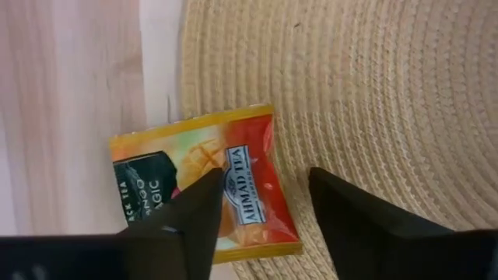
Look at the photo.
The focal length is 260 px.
Measured against the claw, the orange-yellow tea sachet @ [243, 185] lies left.
